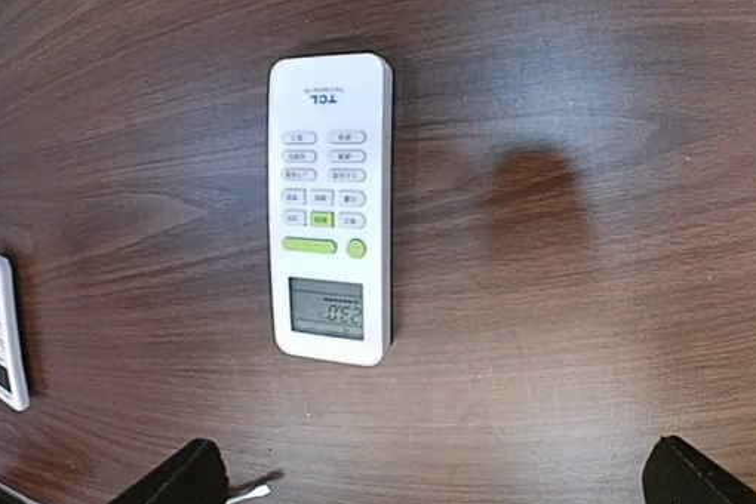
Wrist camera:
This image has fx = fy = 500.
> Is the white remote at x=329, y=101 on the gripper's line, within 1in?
no
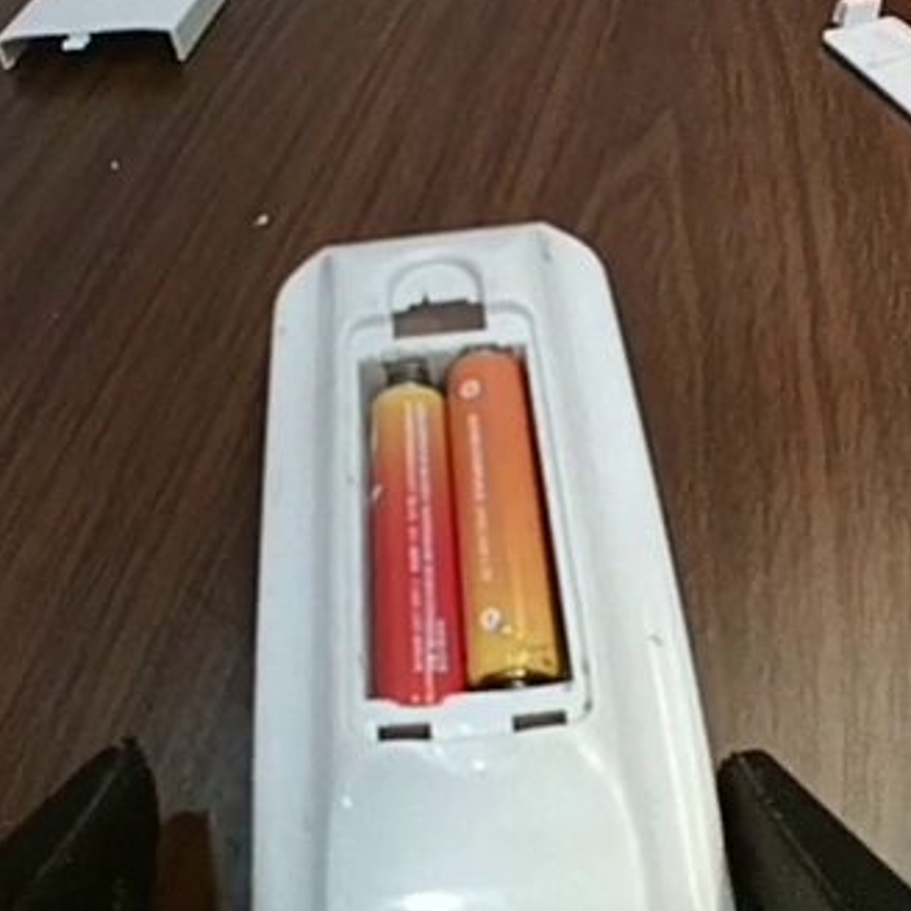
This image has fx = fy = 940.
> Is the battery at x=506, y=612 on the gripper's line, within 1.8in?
yes
